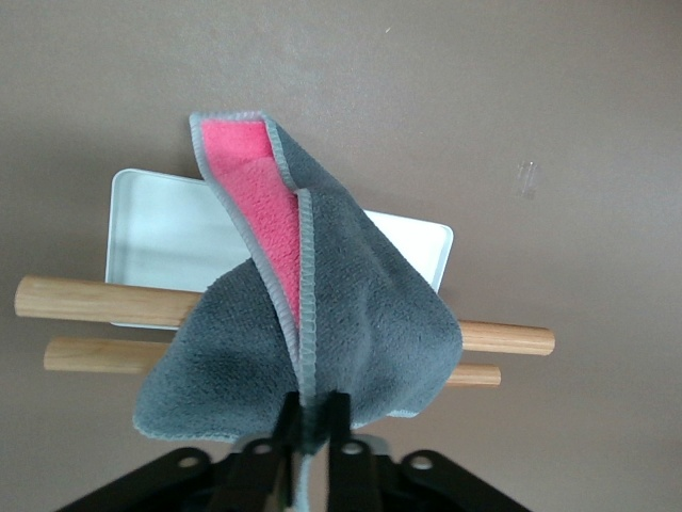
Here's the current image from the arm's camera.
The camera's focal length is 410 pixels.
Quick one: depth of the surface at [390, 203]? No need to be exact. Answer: about 309 mm
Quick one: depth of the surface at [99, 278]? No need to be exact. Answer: about 268 mm
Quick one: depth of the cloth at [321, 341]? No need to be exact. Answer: about 150 mm
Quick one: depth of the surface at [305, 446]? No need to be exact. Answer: about 142 mm
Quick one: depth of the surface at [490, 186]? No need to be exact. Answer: about 328 mm
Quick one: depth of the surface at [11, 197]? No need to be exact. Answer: about 241 mm
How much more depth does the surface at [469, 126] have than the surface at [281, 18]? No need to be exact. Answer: about 55 mm
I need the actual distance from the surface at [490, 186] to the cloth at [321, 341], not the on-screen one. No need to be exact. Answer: about 234 mm
